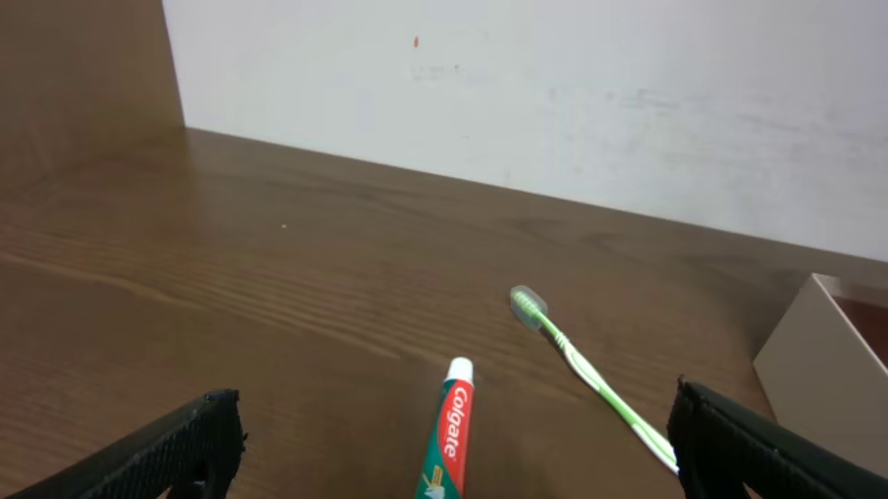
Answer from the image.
A robot must accept the correct claim about distance to the camera. Which does it accept: the green toothbrush near x=529, y=305 is nearer or the red-and-green toothpaste tube near x=451, y=469 is nearer?
A) the green toothbrush is nearer B) the red-and-green toothpaste tube is nearer
B
Would a line sliding down from the top of the photo reach the red-and-green toothpaste tube near x=451, y=469 before the green toothbrush near x=529, y=305?
A) yes B) no
B
If a torch held at the camera lights two identical objects, which ends up lit more strongly, the red-and-green toothpaste tube near x=451, y=469 or the green toothbrush near x=529, y=305?
A) the green toothbrush B) the red-and-green toothpaste tube
B
